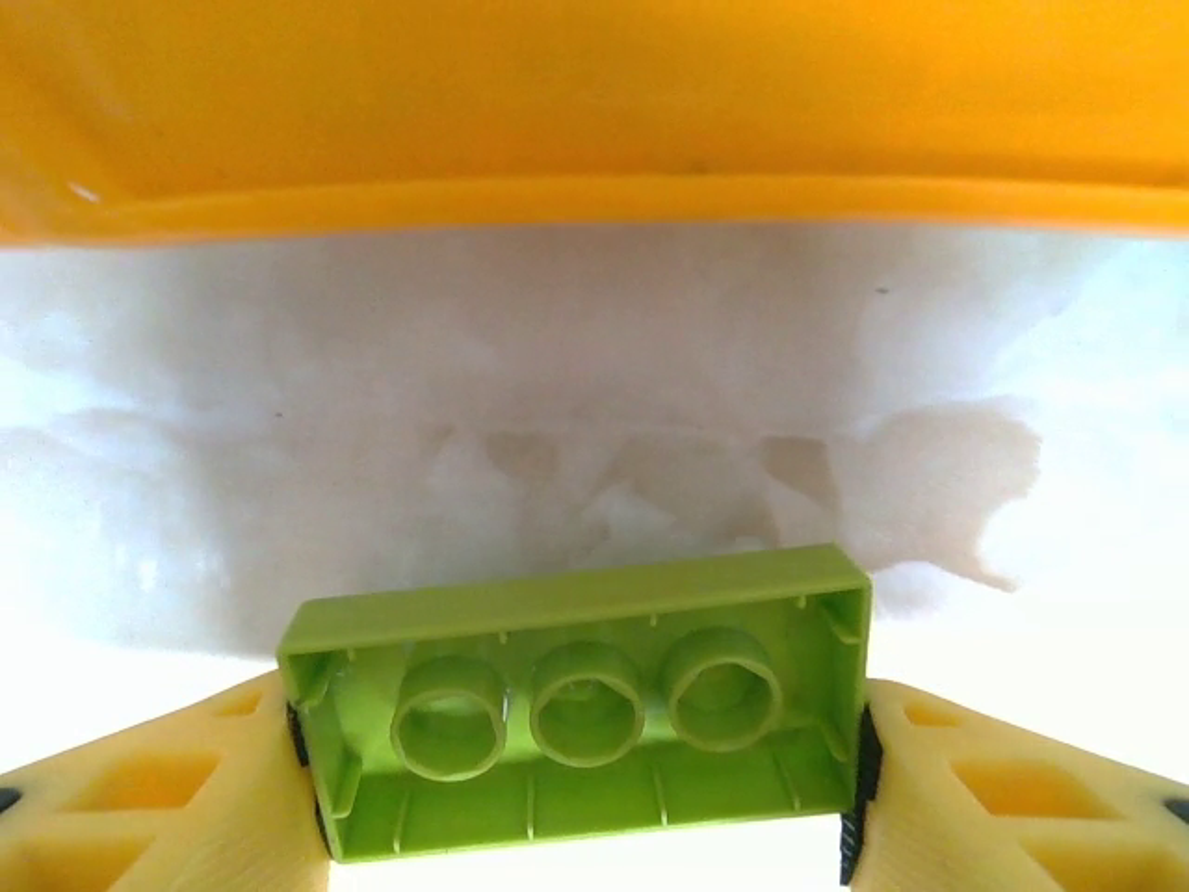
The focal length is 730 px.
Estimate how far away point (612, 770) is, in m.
0.094
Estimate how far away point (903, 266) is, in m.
0.091
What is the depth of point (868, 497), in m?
0.101
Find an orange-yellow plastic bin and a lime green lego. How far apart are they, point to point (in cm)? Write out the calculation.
Orange-yellow plastic bin: pixel (162, 119), depth ≈ 8.1 cm
Lime green lego: pixel (666, 695), depth ≈ 8.8 cm
Difference in the image plane ≈ 8.8 cm
Depth difference = 8.8 - 8.1 = 0.7 cm
Total distance = √(difference in the image plane² + depth difference²) = √(8.8² + 0.7²) = 8.8 cm
